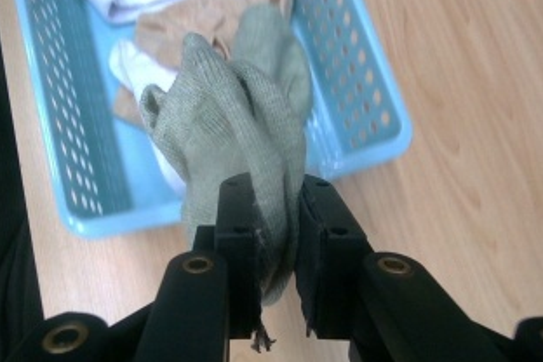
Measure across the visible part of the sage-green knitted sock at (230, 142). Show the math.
True size ≈ 8.1 cm
Endpoints: (188, 37), (287, 281)
Size in pixels = √((287 − 188)² + (281 − 37)²) = 263 px
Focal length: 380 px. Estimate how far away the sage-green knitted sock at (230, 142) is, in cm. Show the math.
Depth = focal length × true size ÷ size in pixels = 380 × 8.1 ÷ 263 = 11.7 cm
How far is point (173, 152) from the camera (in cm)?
13.2
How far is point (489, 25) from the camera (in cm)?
35.2
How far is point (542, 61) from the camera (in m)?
0.349
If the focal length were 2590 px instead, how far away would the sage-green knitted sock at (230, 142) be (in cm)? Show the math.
Depth = focal length × true size ÷ size in pixels = 2590 × 8.1 ÷ 263 = 79.8 cm
